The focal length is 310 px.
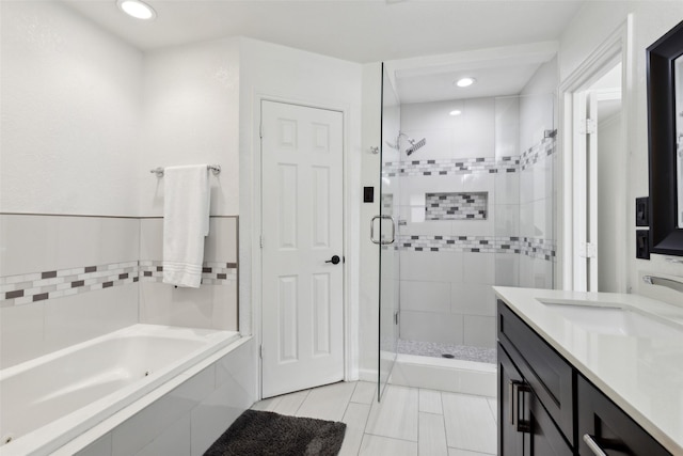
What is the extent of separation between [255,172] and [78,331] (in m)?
1.41

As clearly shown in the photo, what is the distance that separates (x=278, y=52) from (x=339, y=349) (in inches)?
86.0

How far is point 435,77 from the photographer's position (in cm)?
249

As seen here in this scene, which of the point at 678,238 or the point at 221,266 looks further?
the point at 221,266

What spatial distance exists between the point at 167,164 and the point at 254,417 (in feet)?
5.87

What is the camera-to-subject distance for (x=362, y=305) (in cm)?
242

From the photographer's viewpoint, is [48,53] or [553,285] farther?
[553,285]

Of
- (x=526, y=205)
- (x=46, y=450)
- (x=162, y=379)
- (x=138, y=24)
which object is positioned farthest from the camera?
(x=526, y=205)

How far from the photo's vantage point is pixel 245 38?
211cm

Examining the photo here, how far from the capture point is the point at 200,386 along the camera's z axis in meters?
1.64

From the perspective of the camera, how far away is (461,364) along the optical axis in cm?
230

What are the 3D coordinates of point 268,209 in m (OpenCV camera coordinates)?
(-0.51, -0.13, 2.19)

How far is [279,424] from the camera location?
6.15 ft

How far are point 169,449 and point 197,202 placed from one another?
4.39ft

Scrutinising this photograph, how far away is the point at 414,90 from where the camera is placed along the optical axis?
273 cm

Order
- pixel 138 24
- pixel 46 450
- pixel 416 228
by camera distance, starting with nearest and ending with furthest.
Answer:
pixel 46 450, pixel 138 24, pixel 416 228

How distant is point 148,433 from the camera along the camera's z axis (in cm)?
131

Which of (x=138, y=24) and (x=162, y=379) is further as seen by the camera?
(x=138, y=24)

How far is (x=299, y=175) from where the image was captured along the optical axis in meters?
2.26

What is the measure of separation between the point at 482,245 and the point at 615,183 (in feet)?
3.36

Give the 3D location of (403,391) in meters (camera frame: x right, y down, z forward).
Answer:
(0.45, 1.18, 2.27)

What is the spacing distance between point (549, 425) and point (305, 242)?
170 centimetres

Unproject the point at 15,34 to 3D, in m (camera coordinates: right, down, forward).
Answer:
(-1.63, -0.96, 1.57)
